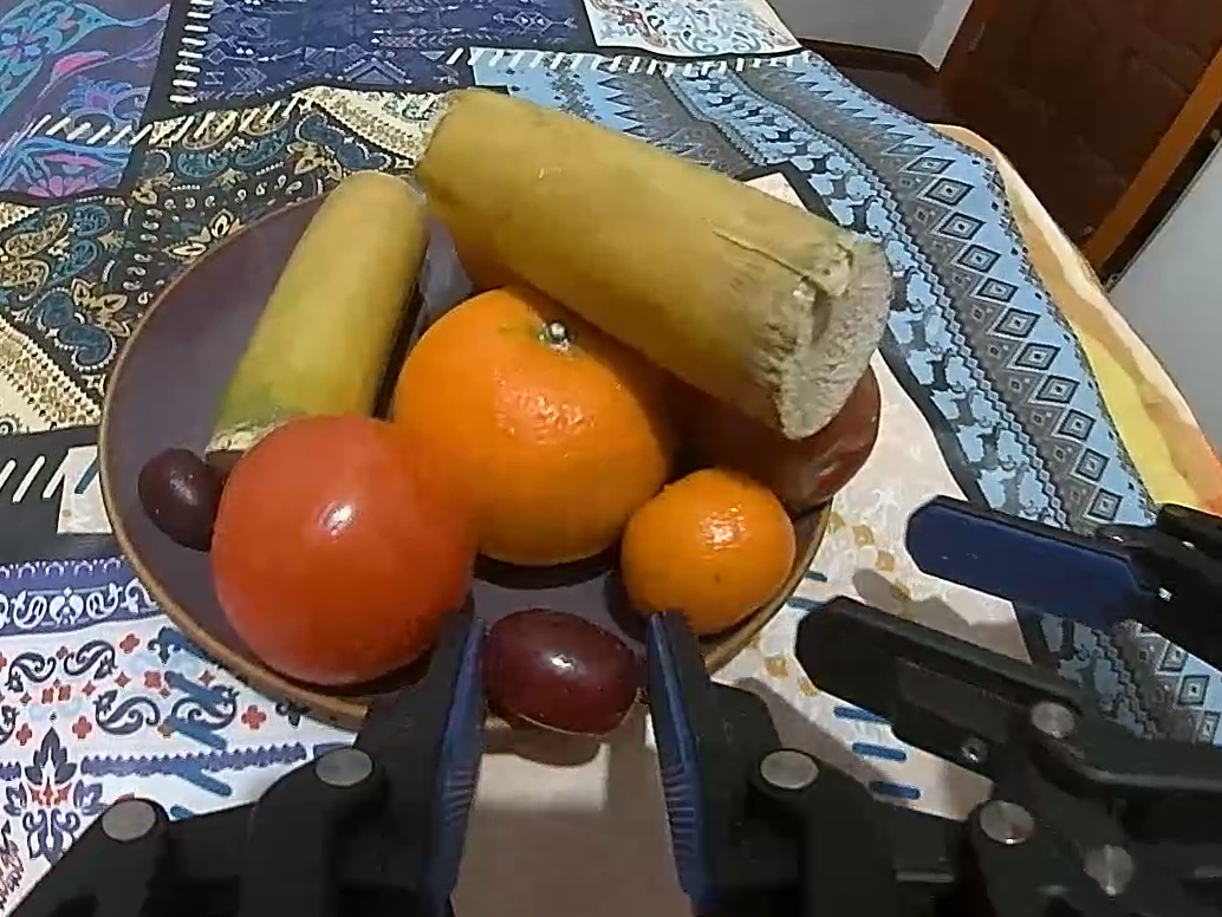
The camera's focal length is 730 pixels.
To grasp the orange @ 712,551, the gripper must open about 3 centimeters.
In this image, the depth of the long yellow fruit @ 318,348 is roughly 16 centimeters.
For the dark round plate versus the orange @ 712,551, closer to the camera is the orange.
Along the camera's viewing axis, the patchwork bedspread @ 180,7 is 28 centimeters out.
